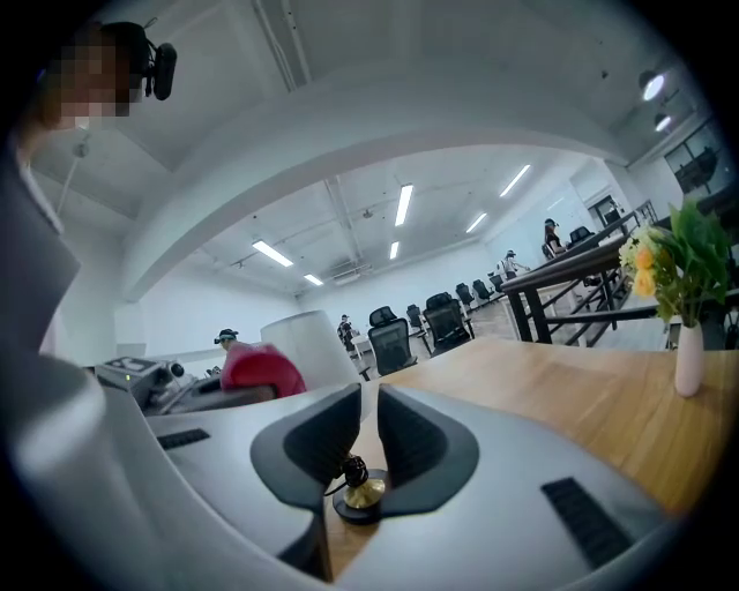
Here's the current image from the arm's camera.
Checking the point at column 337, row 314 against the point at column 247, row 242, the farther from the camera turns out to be the point at column 337, row 314.
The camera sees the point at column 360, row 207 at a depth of 11.6 feet.
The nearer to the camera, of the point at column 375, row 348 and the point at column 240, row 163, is the point at column 240, row 163.
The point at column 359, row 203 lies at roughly 11.2 feet from the camera.
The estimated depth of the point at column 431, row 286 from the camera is 17.4 feet.
